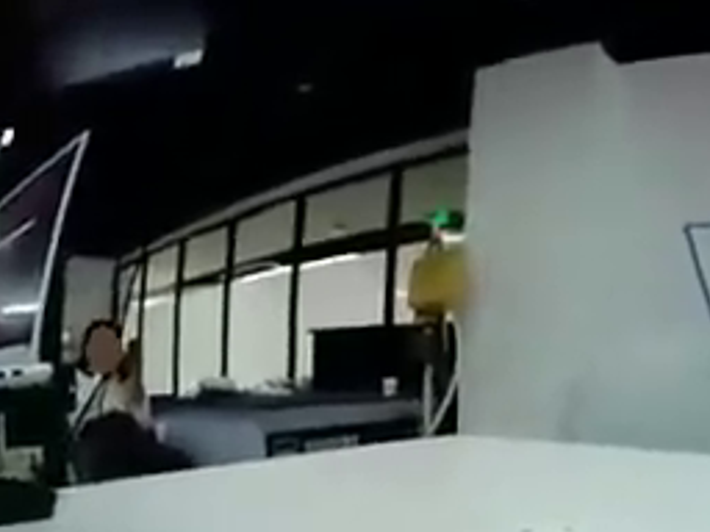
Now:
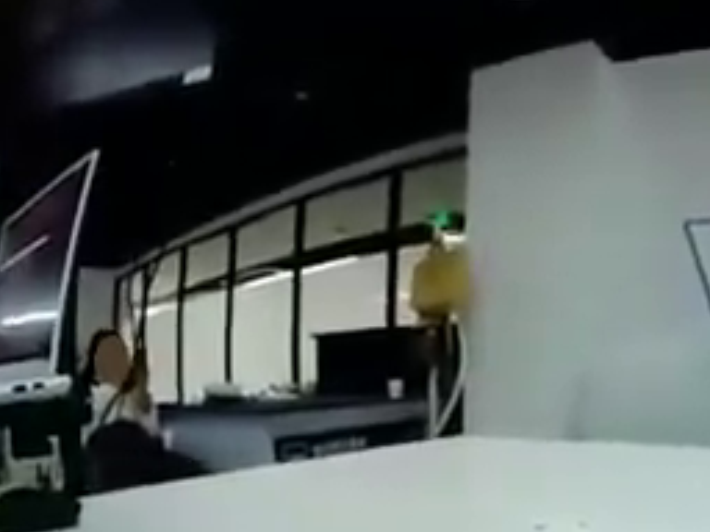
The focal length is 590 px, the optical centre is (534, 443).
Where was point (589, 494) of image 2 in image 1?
[579, 499]
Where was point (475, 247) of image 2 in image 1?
[474, 247]
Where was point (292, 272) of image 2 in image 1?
[290, 268]
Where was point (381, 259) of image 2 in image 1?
[380, 256]
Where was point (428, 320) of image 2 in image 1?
[425, 318]
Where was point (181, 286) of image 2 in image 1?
[179, 279]
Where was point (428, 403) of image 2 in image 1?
[422, 401]
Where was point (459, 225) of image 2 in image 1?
[458, 224]
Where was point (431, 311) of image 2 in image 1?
[427, 310]
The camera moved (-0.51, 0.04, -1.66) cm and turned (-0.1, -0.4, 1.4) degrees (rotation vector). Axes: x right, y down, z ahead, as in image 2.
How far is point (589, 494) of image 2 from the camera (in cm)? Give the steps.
In image 1: (579, 499)
Lens distortion: small
Without the rotation = (579, 499) rotated by (0.1, 0.4, -1.4) degrees = (584, 497)
Disparity in x = 584 - 589 = -5 px, too small to triangulate
Depth ~ 58.3 cm
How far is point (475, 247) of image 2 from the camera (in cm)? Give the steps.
In image 1: (474, 247)
Lens distortion: too large to triangulate
Depth ~ 285.8 cm
